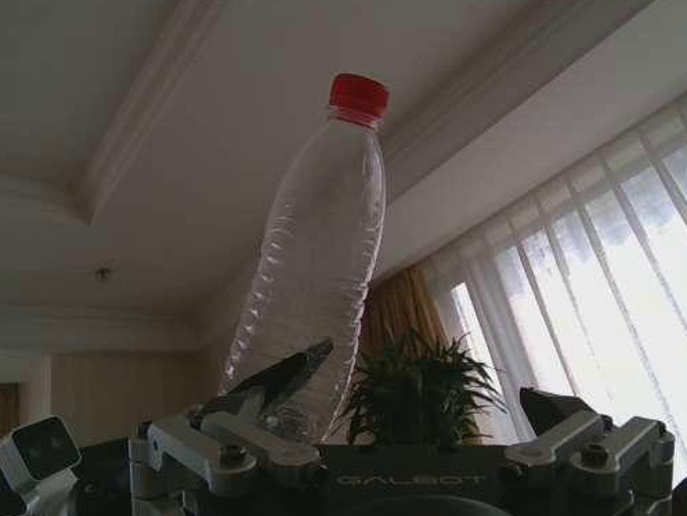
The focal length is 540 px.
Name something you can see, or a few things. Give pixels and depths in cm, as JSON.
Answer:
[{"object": "bottle", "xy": [320, 244], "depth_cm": 27.5}]

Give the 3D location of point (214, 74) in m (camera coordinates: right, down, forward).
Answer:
(-0.421, -0.604, 1.810)

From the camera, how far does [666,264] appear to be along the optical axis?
2267mm

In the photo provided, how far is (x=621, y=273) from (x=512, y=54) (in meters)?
1.144

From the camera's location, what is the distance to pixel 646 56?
1849mm

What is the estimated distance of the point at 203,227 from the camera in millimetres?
2671

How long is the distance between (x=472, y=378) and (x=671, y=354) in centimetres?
84.5

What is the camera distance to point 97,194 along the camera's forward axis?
2258 mm

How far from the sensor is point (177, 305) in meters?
3.435

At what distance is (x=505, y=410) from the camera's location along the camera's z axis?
2723 mm

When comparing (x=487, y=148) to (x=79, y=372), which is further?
(x=79, y=372)

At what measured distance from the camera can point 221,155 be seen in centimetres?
220.3

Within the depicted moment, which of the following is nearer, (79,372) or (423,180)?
(423,180)

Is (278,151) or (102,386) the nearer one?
(278,151)

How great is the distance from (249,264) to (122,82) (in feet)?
4.438

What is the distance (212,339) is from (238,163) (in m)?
1.522

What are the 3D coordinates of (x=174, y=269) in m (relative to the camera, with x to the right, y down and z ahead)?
(-0.913, 0.062, 2.977)

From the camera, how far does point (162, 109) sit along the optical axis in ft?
6.058
